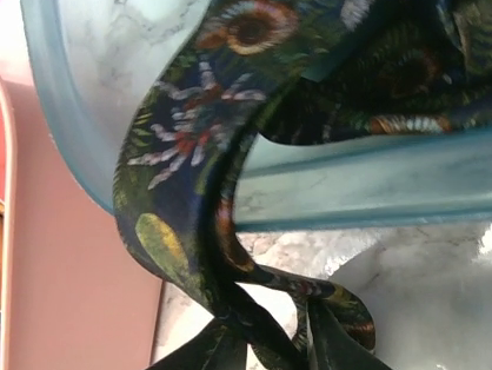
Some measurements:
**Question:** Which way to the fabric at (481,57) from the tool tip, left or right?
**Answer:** right

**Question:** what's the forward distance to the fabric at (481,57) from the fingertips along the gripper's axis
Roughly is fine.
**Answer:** around 2 cm

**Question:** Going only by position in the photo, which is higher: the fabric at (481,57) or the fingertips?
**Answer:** the fabric at (481,57)

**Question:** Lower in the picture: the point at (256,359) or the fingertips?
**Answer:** the point at (256,359)

